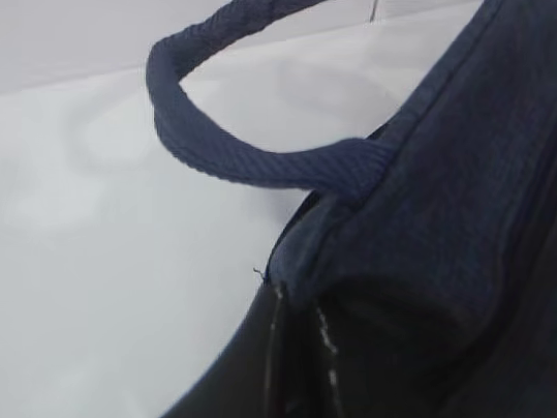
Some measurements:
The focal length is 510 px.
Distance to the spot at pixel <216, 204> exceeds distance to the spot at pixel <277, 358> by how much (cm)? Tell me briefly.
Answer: By about 26.3 centimeters.
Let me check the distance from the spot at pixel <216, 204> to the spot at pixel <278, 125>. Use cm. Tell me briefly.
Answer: Somewhere around 9.3 centimeters.
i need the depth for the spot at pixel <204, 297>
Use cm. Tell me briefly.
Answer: I'd say 31.4 centimeters.
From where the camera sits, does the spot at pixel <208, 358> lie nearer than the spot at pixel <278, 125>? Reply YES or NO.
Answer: YES
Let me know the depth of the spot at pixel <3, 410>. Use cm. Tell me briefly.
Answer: Approximately 27.3 centimeters.
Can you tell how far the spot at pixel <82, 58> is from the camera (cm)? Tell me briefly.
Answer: I'd say 42.8 centimeters.
